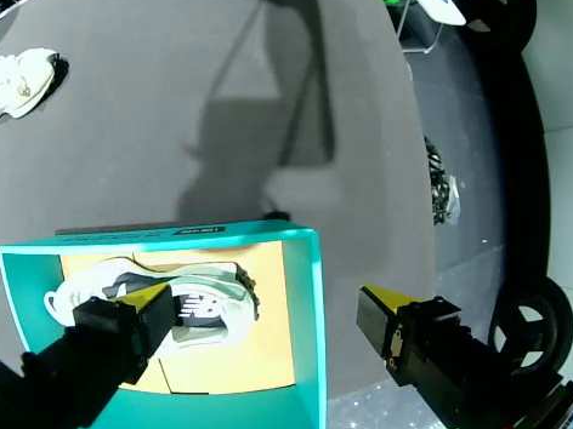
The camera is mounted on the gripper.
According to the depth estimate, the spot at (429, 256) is 42.1 centimetres from the camera.
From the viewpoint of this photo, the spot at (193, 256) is 32.9 centimetres away.
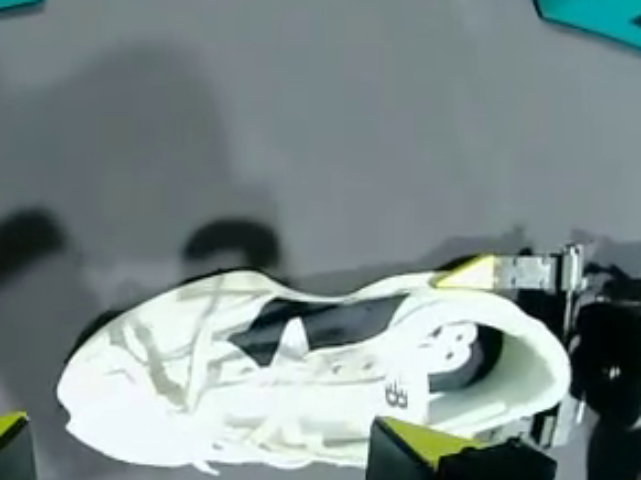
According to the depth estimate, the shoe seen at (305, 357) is 23.2 centimetres from the camera.
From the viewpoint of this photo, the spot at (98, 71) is 27.1 centimetres away.
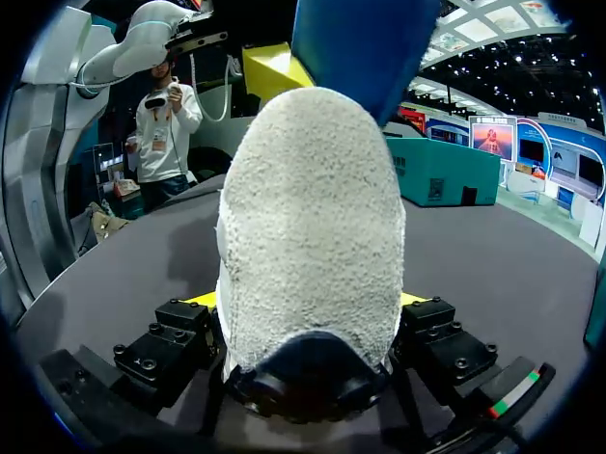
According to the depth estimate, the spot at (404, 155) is 40.9 centimetres from the camera.
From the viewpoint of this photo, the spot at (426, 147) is 32.6 centimetres away.
